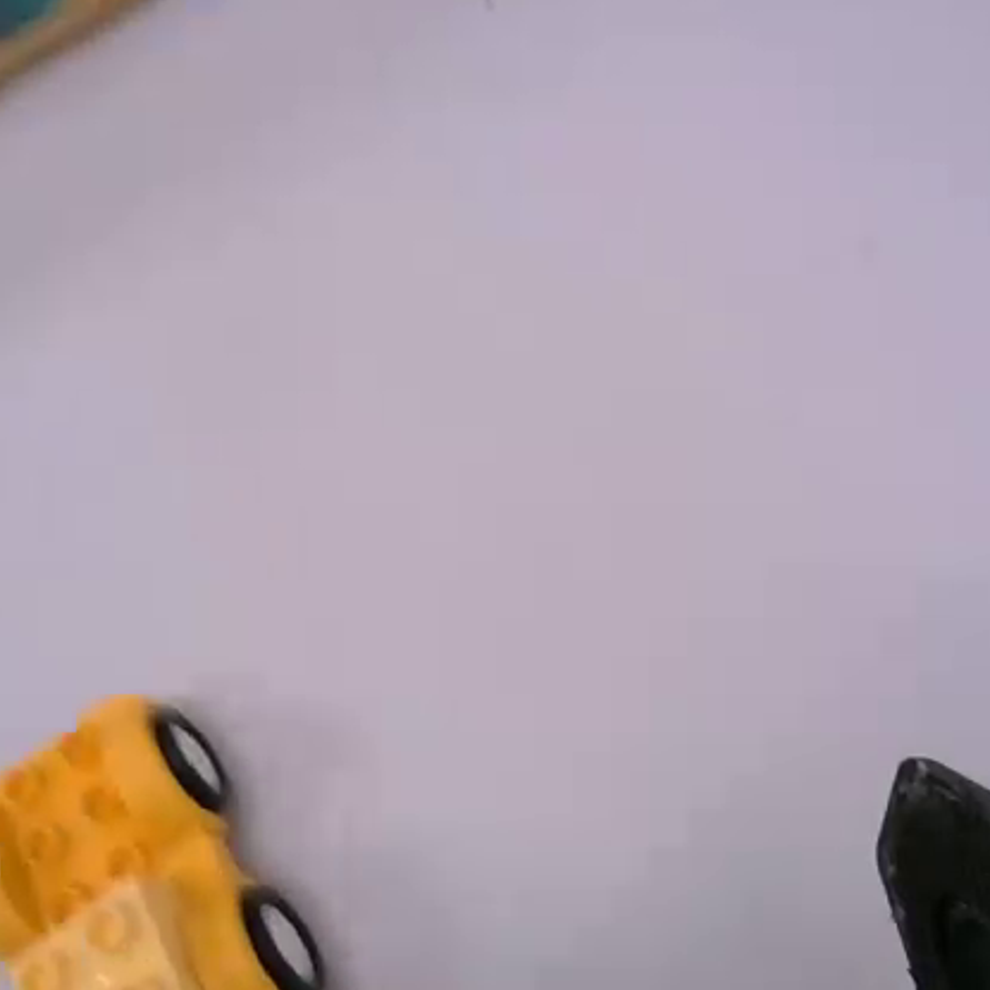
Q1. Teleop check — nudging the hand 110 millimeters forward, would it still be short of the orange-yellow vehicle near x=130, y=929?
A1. No.

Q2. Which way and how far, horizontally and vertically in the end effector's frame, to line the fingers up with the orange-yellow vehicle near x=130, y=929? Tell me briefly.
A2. You'd move 5.8 centimeters to the left and 8.5 centimeters down.

